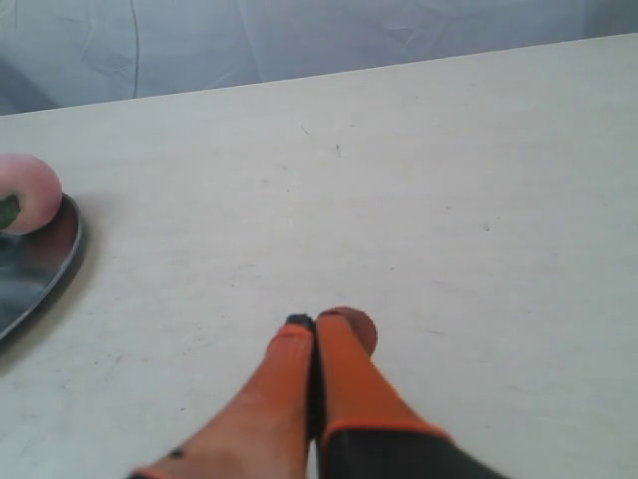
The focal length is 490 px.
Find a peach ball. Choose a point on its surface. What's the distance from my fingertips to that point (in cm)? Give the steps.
Where the fingertips would meet: at (315, 350), depth ≈ 12.0 cm
Peach ball: at (25, 193), depth ≈ 45.3 cm
Ahead = object depth − fingertip depth = 45.3 − 12.0 = 33.3 cm
Right of the fingertips ≈ -26.6 cm
Down from the fingertips ≈ -5.6 cm
Distance = √(ahead² + right² + down²) = √(33.3² + (-26.6)² + (-5.6)²) = 43.0 cm
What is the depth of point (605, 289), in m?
0.315
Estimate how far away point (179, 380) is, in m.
0.324
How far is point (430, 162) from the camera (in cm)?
45.5
